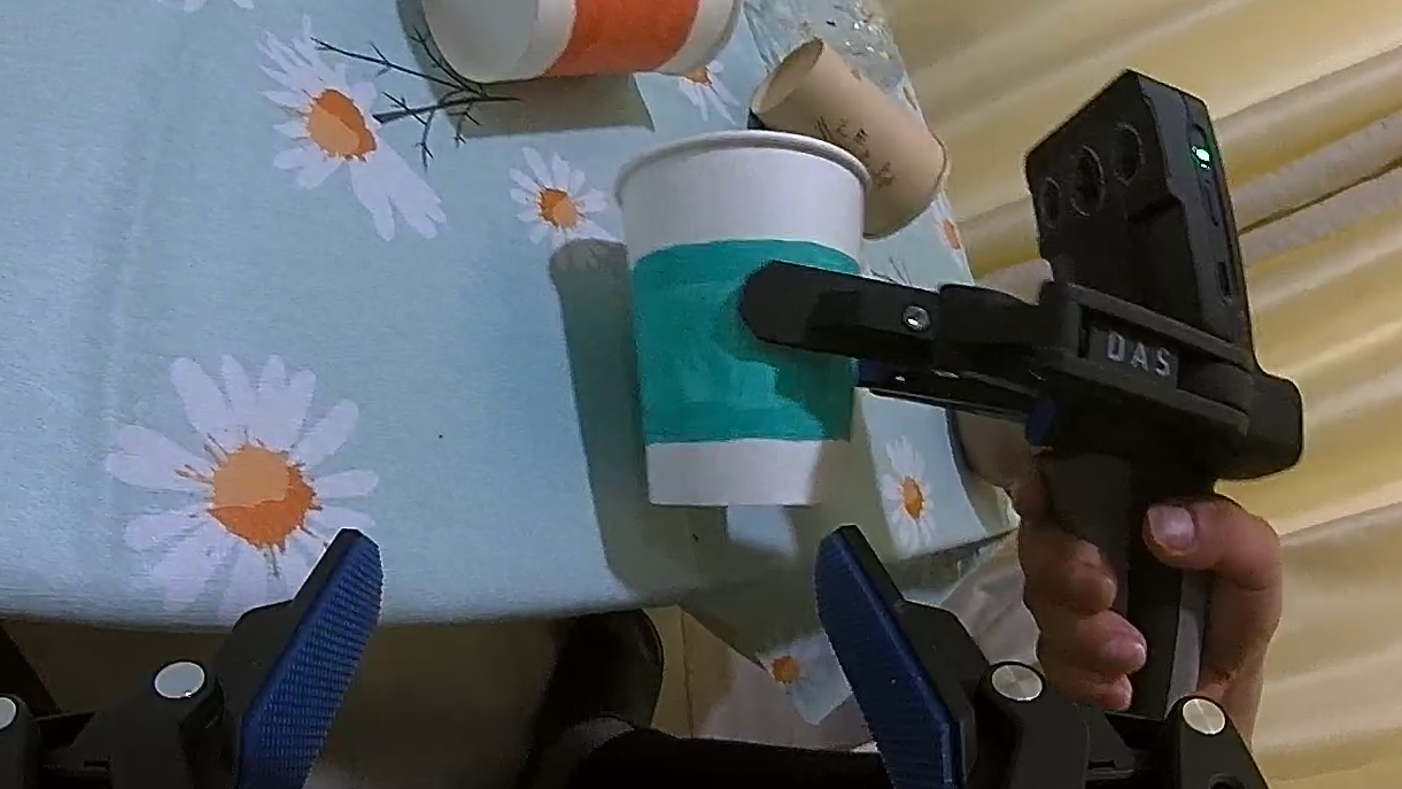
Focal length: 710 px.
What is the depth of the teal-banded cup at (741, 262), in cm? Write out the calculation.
Physical size ≈ 8.9 cm
Edges: (741, 131), (741, 505)
Size in the image = 505 - 131 = 374 px
Distance from the camera = focal length · physical size / size in the image = 710 · 8.9 / 374 = 16.9 cm
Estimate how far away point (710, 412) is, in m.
0.17
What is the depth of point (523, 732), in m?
0.61
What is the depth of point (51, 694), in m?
0.35
